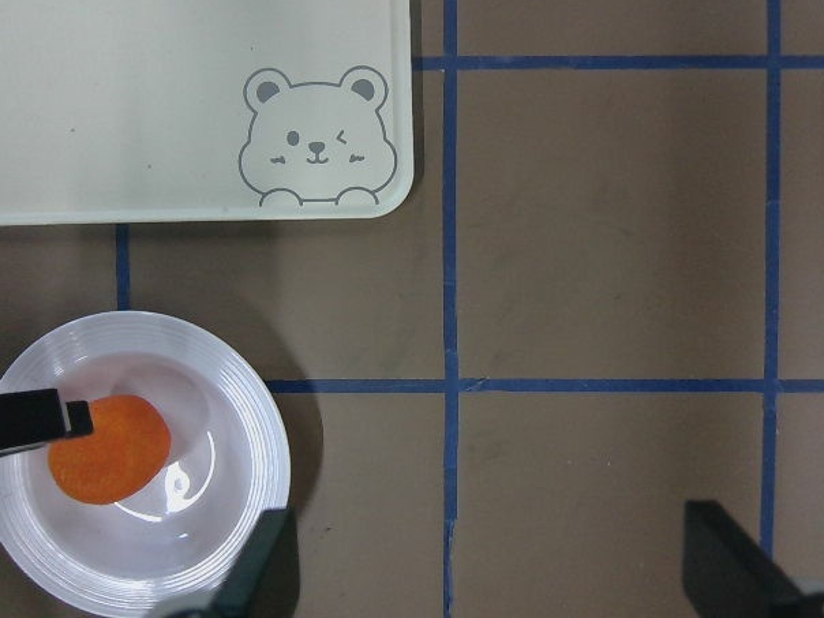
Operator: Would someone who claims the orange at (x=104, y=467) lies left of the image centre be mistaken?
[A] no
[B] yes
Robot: A
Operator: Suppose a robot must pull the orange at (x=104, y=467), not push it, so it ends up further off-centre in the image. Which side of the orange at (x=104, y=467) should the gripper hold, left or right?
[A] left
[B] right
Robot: A
